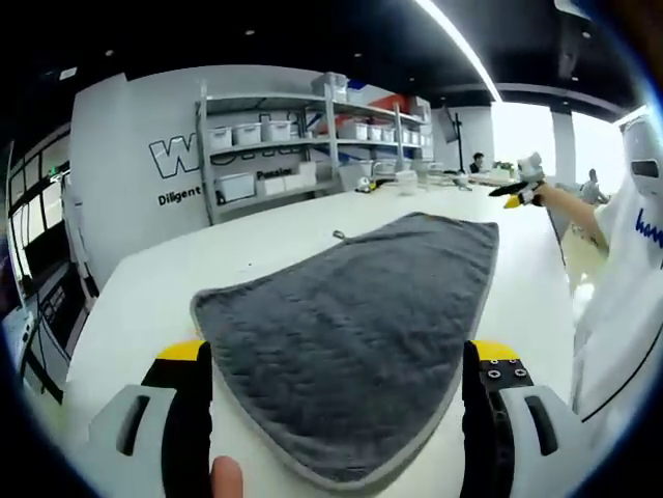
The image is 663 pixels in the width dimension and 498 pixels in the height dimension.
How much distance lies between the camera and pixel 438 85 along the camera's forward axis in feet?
11.977

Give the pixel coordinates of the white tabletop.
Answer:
(135, 301)

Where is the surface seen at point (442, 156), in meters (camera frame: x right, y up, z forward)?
(3.128, 2.726, 5.484)

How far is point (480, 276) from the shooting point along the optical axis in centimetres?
31.5

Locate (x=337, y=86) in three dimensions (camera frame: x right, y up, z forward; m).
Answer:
(0.017, 2.170, 2.355)

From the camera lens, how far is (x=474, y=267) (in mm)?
346

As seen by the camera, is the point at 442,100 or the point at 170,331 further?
the point at 442,100

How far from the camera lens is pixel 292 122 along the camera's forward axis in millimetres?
2706

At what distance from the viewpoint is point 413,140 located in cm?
373.3

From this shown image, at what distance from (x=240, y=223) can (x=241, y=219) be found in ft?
0.317

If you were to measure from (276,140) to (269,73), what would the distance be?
4.457 ft

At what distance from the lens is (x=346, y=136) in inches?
114.61

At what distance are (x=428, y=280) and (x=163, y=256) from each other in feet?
2.613

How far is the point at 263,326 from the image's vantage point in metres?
0.261

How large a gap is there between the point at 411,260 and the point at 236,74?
3145mm

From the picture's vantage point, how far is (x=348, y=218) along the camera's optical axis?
0.767 m

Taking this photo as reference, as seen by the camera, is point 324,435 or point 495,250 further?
point 495,250
